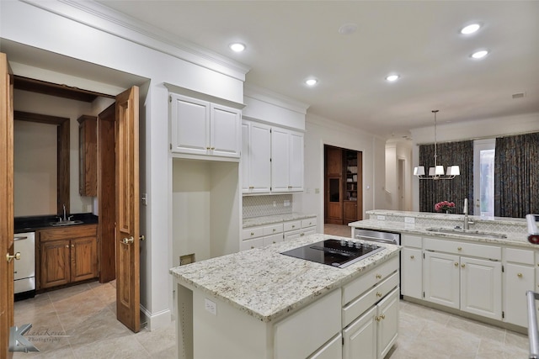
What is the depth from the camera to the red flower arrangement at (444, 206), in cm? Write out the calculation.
Edge pixels: (434, 206), (455, 206)
Physical size across the view: about 30.1 cm
Size in the image = 455 - 434 = 21 px
Focal length: about 270 px
Distance = focal length * physical size / size in the image = 270 * 30.1 / 21 = 387.0 cm
